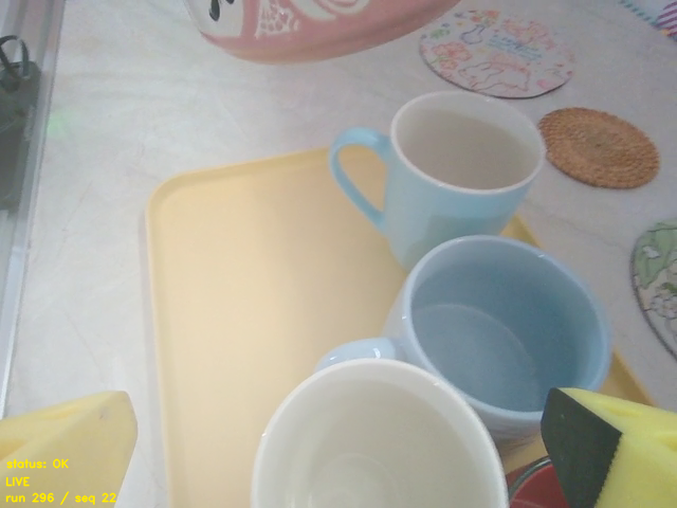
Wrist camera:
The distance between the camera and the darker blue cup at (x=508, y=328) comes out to 26.2 cm.
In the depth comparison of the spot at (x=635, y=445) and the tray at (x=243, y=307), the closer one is the spot at (x=635, y=445).
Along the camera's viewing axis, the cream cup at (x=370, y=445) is 20.7 cm out.
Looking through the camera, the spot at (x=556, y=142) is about 37.9 cm away.
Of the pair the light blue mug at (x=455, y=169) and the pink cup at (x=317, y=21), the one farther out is the light blue mug.
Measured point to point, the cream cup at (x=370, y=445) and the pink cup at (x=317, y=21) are 18.8 cm apart.
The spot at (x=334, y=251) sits 30.6 cm from the camera.
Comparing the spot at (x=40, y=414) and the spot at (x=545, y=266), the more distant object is the spot at (x=545, y=266).
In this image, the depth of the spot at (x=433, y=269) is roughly 21.2 cm.
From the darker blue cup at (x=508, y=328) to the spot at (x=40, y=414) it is 24.9 cm.
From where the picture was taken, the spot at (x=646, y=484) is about 6.4 cm away.
